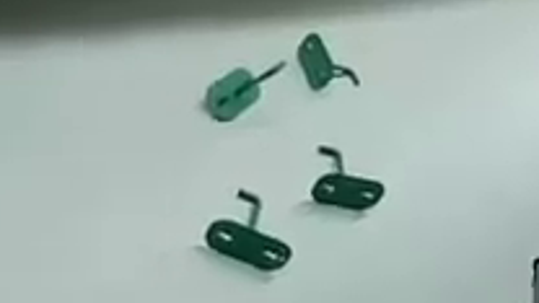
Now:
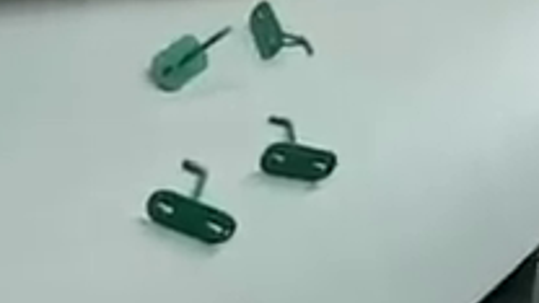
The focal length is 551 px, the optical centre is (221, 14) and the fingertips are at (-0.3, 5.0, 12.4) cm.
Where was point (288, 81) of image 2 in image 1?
[337, 112]
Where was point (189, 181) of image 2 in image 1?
[245, 209]
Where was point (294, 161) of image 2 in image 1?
[343, 191]
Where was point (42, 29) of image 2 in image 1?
[94, 58]
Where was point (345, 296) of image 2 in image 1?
out of view
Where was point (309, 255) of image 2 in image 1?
[356, 282]
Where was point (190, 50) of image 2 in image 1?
[244, 82]
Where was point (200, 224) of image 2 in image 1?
[257, 252]
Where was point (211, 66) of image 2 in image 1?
[263, 97]
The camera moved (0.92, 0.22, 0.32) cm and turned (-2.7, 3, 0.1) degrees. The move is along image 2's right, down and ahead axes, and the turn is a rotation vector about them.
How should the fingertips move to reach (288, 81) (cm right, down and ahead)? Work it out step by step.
In image 1: (337, 112)
Lens distortion: too large to triangulate
Estimated depth ≈ 36.6 cm
Right of the camera = (x - centre x) · depth / focal length = (288 - 221) · 36.6 / 551 = 4.5 cm
Down from the camera = (y - centre y) · depth / focal length = (81 - 14) · 36.6 / 551 = 4.5 cm
Offset = (right, down, depth) - fingertips = (4.5, 4.5, 36.6) - (-0.3, 5.0, 12.4) = (4.8, -0.5, 24.2) cm
Between the fingers? no
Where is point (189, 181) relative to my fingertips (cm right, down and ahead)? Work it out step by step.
In image 1: (245, 209)
Lens distortion: too large to triangulate
Estimated depth ≈ 28.7 cm
Right of the camera ≈ -1.7 cm
Down from the camera ≈ 9.0 cm
Offset = (right, down, depth) - fingertips = (-1.7, 9.0, 28.7) - (-0.3, 5.0, 12.4) = (-1.4, 4.0, 16.3) cm
Between the fingers? no
